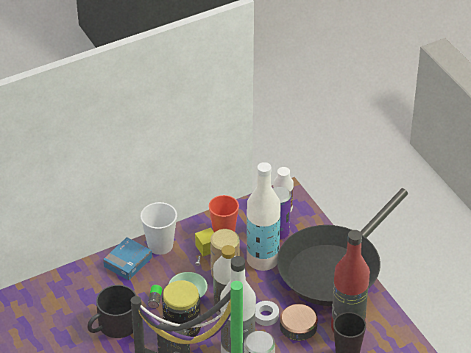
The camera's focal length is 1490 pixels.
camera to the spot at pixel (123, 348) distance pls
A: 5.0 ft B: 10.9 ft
B
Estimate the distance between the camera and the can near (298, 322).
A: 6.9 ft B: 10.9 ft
B
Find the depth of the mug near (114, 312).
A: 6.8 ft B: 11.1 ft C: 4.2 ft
B
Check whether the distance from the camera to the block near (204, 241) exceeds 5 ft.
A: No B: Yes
B
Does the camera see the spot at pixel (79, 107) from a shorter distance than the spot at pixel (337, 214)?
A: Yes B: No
A
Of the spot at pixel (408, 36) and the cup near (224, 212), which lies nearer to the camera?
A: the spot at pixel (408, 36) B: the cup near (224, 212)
B
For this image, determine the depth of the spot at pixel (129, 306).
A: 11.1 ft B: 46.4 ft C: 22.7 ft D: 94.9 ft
A
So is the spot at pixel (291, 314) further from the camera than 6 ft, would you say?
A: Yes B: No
A
